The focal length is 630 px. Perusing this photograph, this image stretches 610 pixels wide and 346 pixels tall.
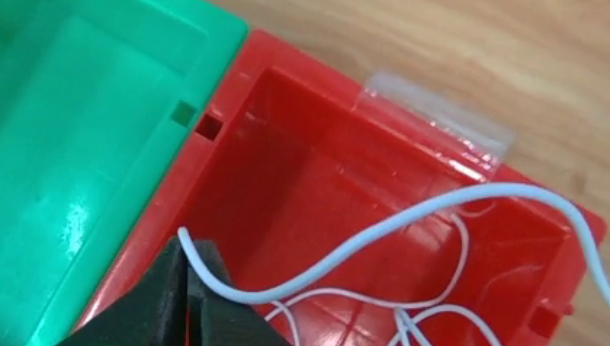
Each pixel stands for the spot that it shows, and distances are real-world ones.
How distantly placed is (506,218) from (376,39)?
10.4 centimetres

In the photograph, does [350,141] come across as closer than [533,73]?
Yes

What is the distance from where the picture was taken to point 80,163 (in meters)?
0.26

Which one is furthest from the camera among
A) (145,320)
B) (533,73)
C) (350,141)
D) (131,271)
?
(533,73)

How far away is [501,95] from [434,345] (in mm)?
107

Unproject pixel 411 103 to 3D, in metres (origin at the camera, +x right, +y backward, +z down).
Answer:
(0.031, -0.193, -0.021)

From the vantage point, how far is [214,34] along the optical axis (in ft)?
0.64

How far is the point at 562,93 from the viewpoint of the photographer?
276 mm

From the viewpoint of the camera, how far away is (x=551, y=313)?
0.19 metres

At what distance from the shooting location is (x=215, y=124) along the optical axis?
194 mm

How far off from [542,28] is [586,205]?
7.6cm

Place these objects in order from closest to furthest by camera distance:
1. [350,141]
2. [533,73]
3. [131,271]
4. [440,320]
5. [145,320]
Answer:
1. [145,320]
2. [131,271]
3. [350,141]
4. [440,320]
5. [533,73]

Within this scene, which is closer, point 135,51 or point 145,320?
point 145,320

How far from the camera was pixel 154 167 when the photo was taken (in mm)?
188

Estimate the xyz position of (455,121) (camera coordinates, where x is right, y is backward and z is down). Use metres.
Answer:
(0.044, -0.193, -0.015)

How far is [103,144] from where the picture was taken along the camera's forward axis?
265 millimetres

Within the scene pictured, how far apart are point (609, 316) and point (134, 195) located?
19.5 centimetres

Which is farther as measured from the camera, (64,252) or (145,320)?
(64,252)

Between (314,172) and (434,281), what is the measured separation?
0.07 meters

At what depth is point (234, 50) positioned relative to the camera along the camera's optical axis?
0.638 ft

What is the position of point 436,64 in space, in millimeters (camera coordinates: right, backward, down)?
(55, -277, -46)

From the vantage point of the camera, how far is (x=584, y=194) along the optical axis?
10.67 inches

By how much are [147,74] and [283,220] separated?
0.286 feet
